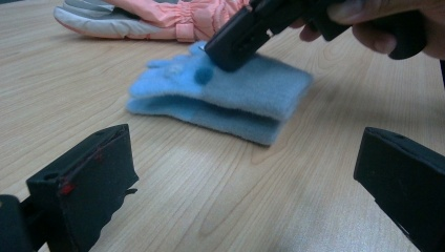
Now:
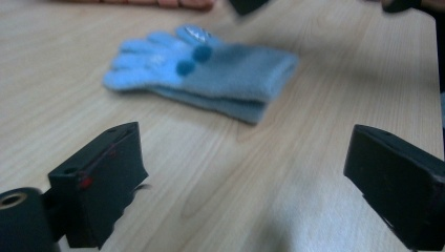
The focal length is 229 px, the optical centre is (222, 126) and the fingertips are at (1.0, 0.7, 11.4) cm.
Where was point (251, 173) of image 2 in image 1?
[266, 193]
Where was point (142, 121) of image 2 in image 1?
[161, 143]
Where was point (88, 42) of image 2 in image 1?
[115, 74]
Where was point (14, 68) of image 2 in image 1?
[49, 97]
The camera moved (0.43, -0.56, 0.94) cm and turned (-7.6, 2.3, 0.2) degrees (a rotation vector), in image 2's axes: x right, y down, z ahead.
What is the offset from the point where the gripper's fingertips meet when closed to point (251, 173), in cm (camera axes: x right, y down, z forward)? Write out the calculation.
In image 1: (266, 193)
Lens distortion: small
With the camera's turn undone = (266, 193) rotated by (7.6, -2.3, -0.2) degrees = (256, 161)
Parallax in y = 161 - 173 = -12 px
Pixels from centre = 161 - 126 = 35 px
Depth = (focal length * move down - pixels from centre * move ahead) / parallax = (229 * (-0.56) - 35 * 0.94) / (-12) = (-128.24 - 32.9) / (-12) = -161.14 / (-12) = 13.4 cm
Right of the camera = (x - centre x) * depth / focal length = (251 - 222) * 13.4 / 229 = 1.7 cm
Down from the camera = (y - centre y) * depth / focal length = (173 - 126) * 13.4 / 229 = 2.8 cm
From the fingertips = (right, down, depth) - fingertips = (1.7, 2.8, 13.4) - (1.0, 0.7, 11.4) = (0.7, 2.1, 2.0) cm
Between the fingers? no
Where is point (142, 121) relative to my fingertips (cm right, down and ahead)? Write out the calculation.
In image 1: (161, 143)
Lens distortion: small
With the camera's turn undone = (161, 143) rotated by (7.6, -2.3, -0.2) degrees = (151, 113)
Parallax in x = 151 - 142 = 9 px, too small to triangulate
Depth by eye ≈ 15.5 cm
Right of the camera = (x - centre x) * depth / focal length = (142 - 222) * 15.5 / 229 = -5.4 cm
Down from the camera = (y - centre y) * depth / focal length = (121 - 126) * 15.5 / 229 = -0.3 cm
From the fingertips = (right, down, depth) - fingertips = (-5.4, -0.3, 15.5) - (1.0, 0.7, 11.4) = (-6.4, -1.0, 4.1) cm
Between the fingers? no
